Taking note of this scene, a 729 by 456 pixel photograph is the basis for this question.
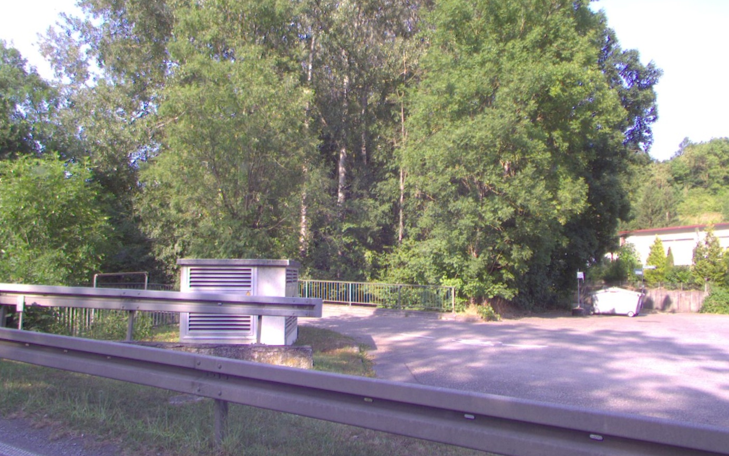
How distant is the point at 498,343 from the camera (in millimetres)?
14048

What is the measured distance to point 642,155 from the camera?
26710mm

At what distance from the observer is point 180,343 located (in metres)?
9.93

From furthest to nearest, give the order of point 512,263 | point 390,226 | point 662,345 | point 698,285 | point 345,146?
point 698,285 → point 390,226 → point 345,146 → point 512,263 → point 662,345

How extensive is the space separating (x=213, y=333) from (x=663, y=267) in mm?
45463

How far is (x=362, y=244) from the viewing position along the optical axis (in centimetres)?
3383

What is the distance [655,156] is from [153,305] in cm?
2705

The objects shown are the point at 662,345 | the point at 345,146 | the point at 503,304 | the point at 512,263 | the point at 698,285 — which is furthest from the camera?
the point at 698,285

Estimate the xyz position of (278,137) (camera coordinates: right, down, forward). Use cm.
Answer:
(-242, -243, 1458)

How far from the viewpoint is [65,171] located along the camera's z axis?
1563 cm

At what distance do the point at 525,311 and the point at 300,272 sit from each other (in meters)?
16.4

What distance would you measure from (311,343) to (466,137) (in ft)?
31.7

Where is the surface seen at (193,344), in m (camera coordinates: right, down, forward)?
(-3.26, 2.13, 9.73)

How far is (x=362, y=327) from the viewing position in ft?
55.6

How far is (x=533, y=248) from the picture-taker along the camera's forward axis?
21.4m

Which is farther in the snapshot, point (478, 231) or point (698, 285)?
point (698, 285)

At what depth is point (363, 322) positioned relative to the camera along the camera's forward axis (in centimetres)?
1853

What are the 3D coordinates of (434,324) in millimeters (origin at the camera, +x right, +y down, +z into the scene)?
(2468, 3299, 18160)

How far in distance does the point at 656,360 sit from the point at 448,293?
995 cm

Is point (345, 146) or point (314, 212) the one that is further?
point (345, 146)

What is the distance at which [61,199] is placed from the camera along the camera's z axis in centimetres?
1489

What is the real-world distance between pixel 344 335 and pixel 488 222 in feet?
29.4

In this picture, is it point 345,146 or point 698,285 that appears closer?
point 345,146
